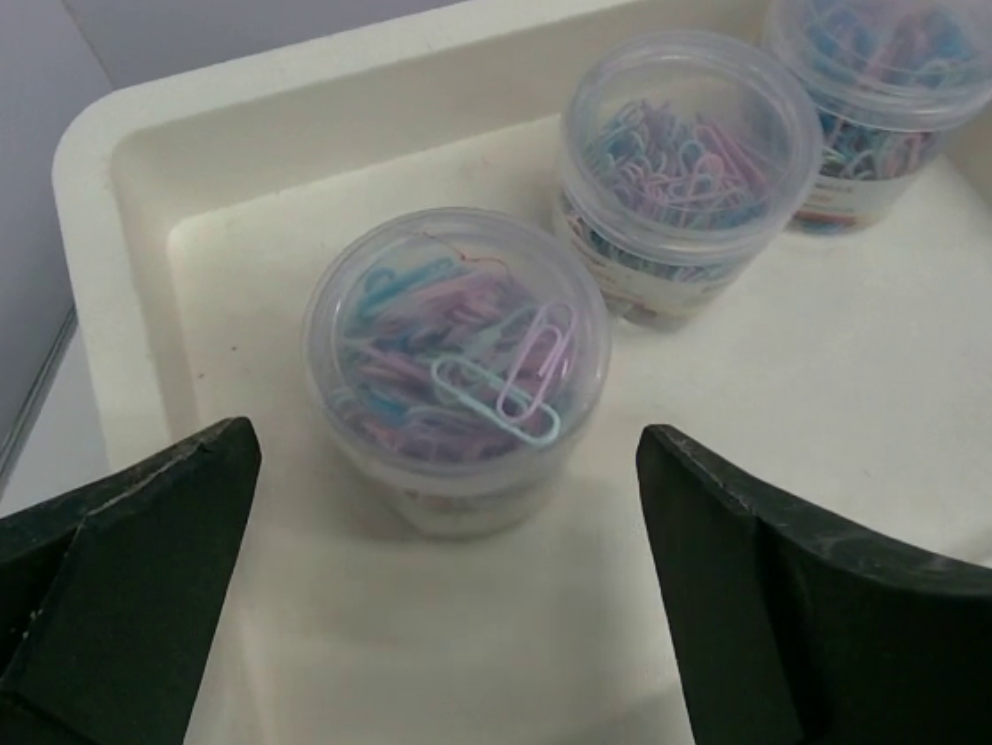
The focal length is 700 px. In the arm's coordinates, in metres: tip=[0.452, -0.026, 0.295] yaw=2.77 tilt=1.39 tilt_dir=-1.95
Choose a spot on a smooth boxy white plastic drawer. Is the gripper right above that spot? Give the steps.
Smooth boxy white plastic drawer: at (871, 371)
Going straight down, the gripper lands at: (444, 438)
Gap right in the picture ≈ 0.115 m
Gap up in the picture ≈ 0.031 m
Picture right, in the arm's axes = (cos(yaw), sin(yaw)) = (cos(2.77), sin(2.77)) = (-0.932, 0.363)
Picture up, in the arm's axes = (-sin(yaw), cos(yaw)) = (-0.363, -0.932)
Move = gap right * picture right + gap up * picture up = 0.115 * (-0.932, 0.363) + 0.031 * (-0.363, -0.932) = (-0.118, 0.013) m
Target = tip + move = (0.452, -0.026) + (-0.118, 0.013) = (0.334, -0.013) m
Distance to move = sqrt((-0.118)^2 + 0.013^2) = 0.119 m
Lined up (within 0.02 m)? 0.119 >= 0.02, so no
